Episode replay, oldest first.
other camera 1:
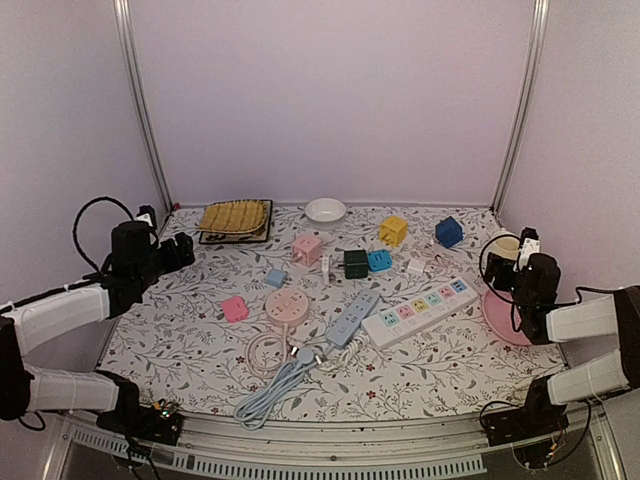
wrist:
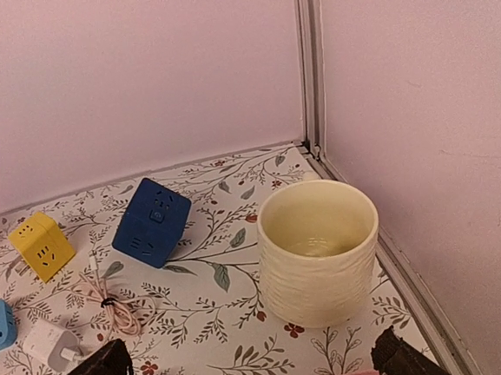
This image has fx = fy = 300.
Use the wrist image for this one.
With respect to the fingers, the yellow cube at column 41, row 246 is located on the left.
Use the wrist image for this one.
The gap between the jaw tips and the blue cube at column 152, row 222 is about 19.5 centimeters.
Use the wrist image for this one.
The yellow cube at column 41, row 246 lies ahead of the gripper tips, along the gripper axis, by 17.6 centimeters.
